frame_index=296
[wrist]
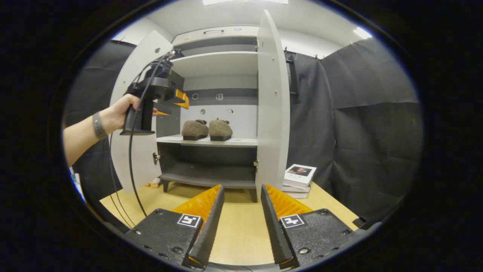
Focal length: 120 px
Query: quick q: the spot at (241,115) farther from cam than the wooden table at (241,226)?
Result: Yes.
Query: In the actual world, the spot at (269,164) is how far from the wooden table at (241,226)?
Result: Approximately 285 millimetres.
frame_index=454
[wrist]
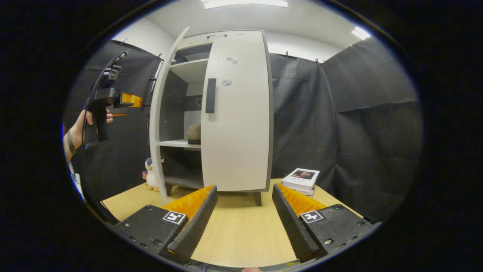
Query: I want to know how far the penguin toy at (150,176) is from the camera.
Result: Approximately 495 millimetres.
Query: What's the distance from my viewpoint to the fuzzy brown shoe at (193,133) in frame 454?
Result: Approximately 434 millimetres.
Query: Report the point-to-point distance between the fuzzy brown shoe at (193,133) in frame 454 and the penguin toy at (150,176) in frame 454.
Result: Approximately 421 millimetres.
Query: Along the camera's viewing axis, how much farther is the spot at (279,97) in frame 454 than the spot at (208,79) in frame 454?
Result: Approximately 568 millimetres.
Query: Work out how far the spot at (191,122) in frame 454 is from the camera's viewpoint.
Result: Approximately 726 millimetres.
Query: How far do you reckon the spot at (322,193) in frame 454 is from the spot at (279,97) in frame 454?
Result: Approximately 893 millimetres.
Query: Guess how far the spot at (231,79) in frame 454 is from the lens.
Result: Approximately 415 millimetres.
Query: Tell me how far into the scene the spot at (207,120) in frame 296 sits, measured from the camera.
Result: Approximately 712 millimetres.
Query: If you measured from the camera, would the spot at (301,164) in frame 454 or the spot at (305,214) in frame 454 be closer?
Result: The spot at (305,214) in frame 454.
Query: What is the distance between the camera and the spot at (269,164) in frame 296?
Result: Approximately 273 millimetres.
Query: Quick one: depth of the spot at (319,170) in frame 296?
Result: Approximately 1002 millimetres.
